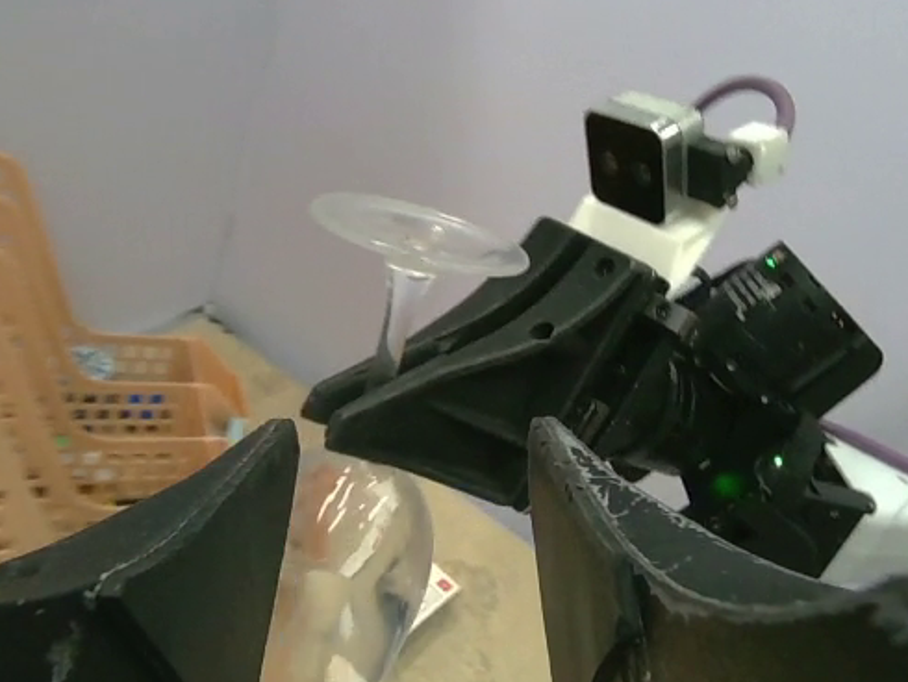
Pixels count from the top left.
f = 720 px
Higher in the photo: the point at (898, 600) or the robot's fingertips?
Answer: the robot's fingertips
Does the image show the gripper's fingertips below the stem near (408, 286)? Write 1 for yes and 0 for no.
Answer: 1
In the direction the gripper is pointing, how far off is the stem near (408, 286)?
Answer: 6.9 cm
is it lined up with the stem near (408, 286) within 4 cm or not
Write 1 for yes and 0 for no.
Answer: 1
